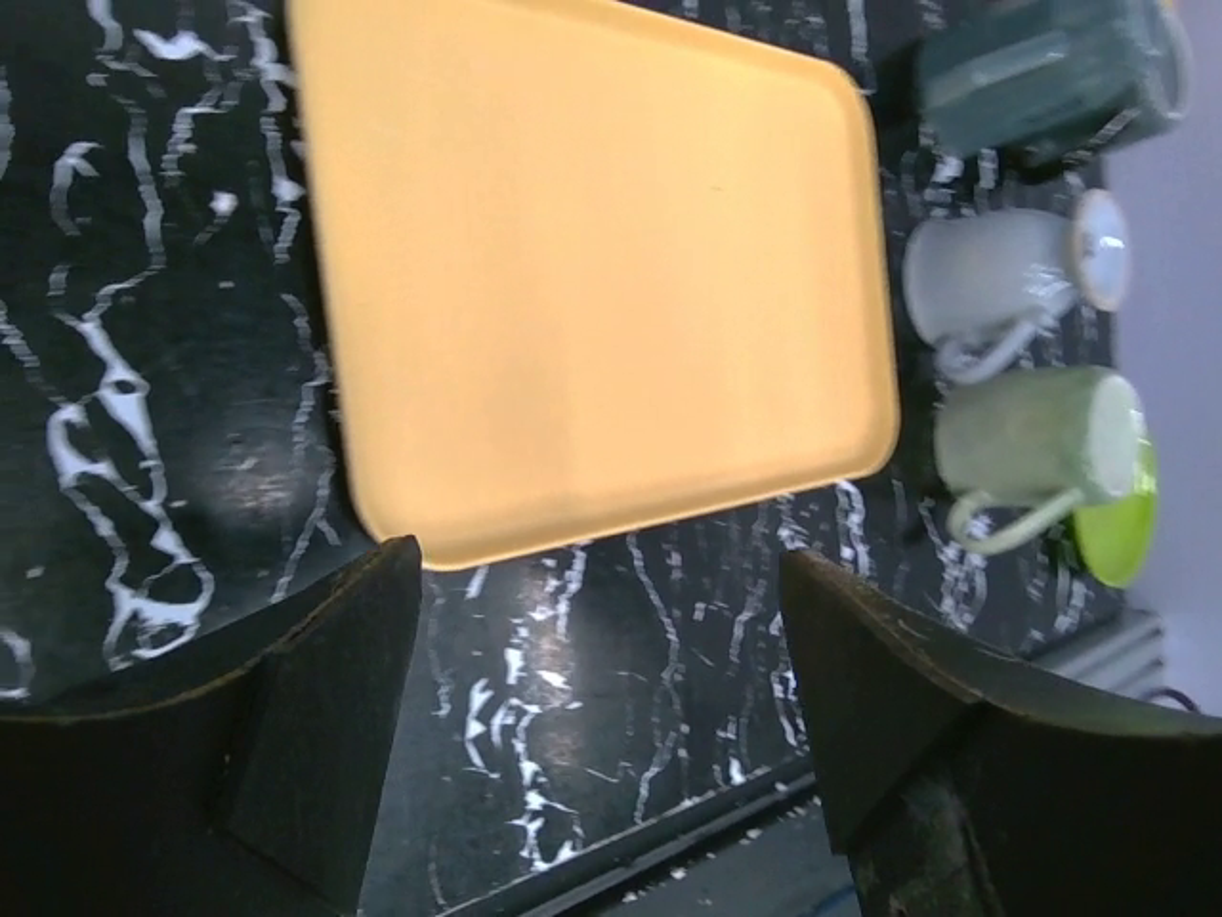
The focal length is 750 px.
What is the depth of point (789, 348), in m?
0.39
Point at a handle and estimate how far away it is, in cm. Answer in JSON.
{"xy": [957, 363], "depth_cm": 45.4}
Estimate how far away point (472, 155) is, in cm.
28.2
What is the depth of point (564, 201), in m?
0.31
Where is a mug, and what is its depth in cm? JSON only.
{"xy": [1045, 440], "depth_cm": 42.2}
